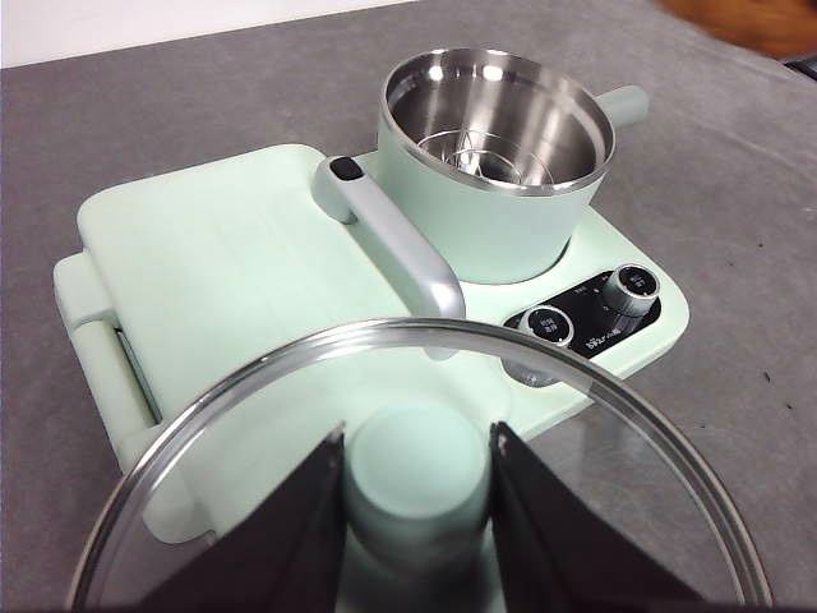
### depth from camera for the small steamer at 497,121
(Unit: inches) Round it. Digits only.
18

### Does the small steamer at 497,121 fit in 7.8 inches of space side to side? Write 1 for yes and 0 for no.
1

